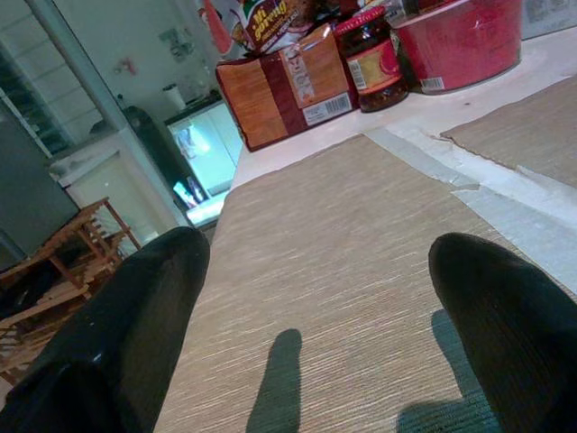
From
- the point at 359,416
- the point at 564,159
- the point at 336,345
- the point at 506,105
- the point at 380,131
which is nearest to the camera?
the point at 359,416

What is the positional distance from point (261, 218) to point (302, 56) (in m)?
0.256

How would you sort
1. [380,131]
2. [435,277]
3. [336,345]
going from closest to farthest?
1. [435,277]
2. [336,345]
3. [380,131]

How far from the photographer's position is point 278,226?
0.282 metres

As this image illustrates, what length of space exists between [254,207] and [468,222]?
19.6 centimetres

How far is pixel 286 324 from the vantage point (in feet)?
0.594

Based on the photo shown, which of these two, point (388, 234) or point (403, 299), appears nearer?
point (403, 299)

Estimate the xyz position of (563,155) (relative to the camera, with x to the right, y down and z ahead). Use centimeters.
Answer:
(15.4, -3.4, 20.5)

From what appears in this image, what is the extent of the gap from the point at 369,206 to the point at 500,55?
249 millimetres

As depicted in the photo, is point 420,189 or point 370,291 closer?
point 370,291

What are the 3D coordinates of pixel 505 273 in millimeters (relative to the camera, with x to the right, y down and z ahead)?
(43, 12, 73)

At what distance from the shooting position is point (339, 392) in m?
0.135

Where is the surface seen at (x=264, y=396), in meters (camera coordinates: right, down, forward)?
(-0.011, 0.074, 0.149)

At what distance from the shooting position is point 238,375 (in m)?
0.165

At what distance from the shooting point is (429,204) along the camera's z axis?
22.0 centimetres

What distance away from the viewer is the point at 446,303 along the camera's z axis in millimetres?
95

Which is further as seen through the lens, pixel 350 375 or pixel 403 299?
pixel 403 299

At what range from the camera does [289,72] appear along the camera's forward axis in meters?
0.469

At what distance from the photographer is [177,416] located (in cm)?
16.0

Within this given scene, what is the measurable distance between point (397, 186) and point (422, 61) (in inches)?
8.33

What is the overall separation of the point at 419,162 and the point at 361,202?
0.059m

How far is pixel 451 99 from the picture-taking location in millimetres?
372

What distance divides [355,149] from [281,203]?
0.099m
